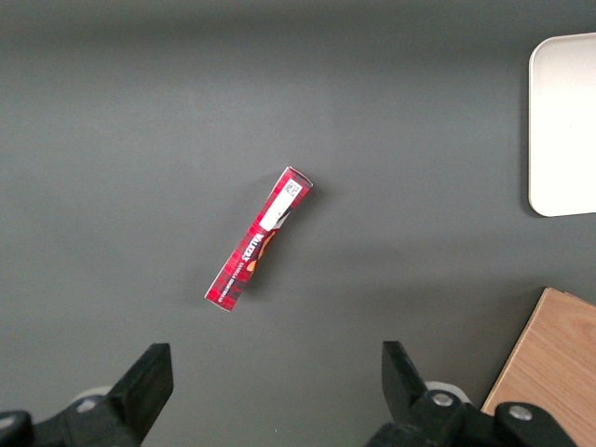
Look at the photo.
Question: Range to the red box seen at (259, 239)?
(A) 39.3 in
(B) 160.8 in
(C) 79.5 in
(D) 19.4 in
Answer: D

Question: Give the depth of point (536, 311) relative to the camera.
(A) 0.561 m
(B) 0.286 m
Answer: A

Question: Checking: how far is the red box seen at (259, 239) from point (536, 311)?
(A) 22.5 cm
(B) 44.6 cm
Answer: B

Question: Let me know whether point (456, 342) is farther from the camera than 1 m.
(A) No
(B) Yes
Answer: A

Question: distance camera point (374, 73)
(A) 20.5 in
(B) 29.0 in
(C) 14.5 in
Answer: A

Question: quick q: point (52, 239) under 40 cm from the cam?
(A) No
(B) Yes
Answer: A

